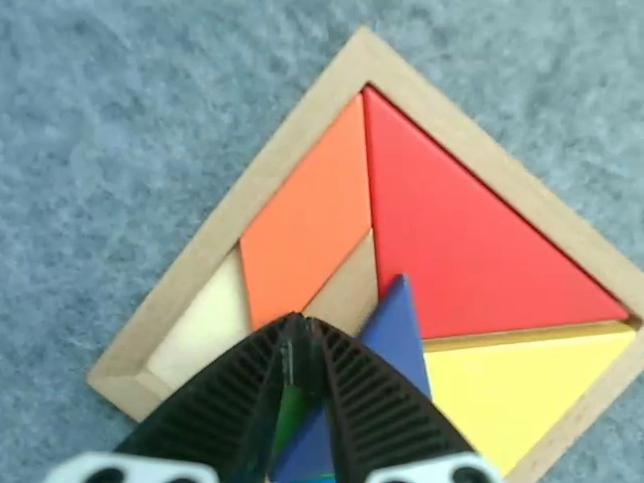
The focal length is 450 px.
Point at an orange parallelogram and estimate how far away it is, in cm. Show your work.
Pixel: (307, 226)
Edges: (278, 188), (354, 249)
Apparent size = √((354 - 278)² + (249 - 188)²) = 97 px
Actual size ≈ 2.5 cm
Distance from the camera = focal length · actual size / apparent size = 450 · 2.5 / 97 = 11.6 cm
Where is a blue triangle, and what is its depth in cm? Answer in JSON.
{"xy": [399, 326], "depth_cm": 11.6}
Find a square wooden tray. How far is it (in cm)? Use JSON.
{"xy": [232, 215], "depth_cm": 11.9}
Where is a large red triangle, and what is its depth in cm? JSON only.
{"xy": [463, 243], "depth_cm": 12.0}
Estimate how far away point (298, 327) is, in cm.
11.4
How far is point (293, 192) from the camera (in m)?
0.118
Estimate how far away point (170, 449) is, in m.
0.079
